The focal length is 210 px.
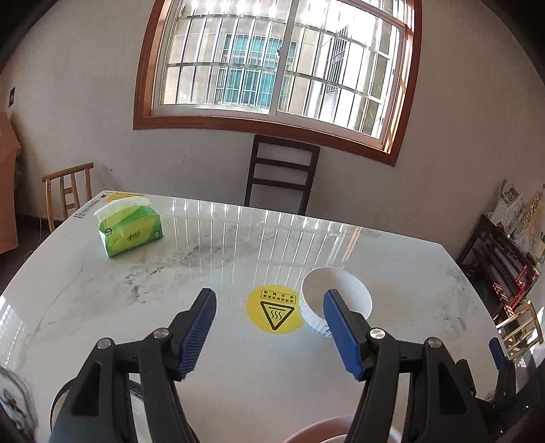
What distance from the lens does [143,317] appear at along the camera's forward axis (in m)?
0.254

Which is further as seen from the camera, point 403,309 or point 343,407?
point 403,309

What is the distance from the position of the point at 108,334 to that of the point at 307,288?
312 mm

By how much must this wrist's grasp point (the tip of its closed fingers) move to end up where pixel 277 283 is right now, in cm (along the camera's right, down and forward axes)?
(1.5, 5.1, 23.5)

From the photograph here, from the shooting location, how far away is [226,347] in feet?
0.818

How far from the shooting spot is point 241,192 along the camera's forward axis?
1.102 m

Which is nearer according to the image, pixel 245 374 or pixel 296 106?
pixel 245 374

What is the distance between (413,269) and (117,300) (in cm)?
66.8

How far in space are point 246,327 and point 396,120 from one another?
4.155ft

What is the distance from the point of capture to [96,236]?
364mm

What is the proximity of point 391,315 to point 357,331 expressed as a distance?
343 millimetres

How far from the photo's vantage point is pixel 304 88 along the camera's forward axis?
3.176ft

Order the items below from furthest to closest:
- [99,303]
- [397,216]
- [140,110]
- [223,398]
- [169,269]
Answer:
[397,216] → [140,110] → [169,269] → [99,303] → [223,398]

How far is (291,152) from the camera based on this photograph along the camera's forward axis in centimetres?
99.9

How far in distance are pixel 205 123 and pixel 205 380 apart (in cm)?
103.7

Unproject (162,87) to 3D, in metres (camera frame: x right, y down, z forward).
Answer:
(-0.632, -0.881, 0.889)

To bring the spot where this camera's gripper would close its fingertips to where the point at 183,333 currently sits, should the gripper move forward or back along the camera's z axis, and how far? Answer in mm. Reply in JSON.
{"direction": "back", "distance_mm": 57}

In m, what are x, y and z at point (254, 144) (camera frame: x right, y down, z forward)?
(-0.072, -0.445, 0.954)

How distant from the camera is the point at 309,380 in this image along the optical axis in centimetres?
22.3

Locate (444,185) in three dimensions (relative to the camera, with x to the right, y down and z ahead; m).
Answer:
(1.283, -0.364, 1.093)

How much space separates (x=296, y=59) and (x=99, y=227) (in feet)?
4.021

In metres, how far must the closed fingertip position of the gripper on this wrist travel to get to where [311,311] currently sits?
0.147

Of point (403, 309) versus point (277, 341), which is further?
point (403, 309)

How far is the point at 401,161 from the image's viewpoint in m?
1.019

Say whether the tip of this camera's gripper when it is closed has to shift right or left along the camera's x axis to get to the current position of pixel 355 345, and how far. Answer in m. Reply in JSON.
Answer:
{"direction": "right", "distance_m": 0.034}

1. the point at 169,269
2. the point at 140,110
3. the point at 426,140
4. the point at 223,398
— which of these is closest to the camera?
the point at 223,398

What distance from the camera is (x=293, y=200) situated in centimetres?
114.2
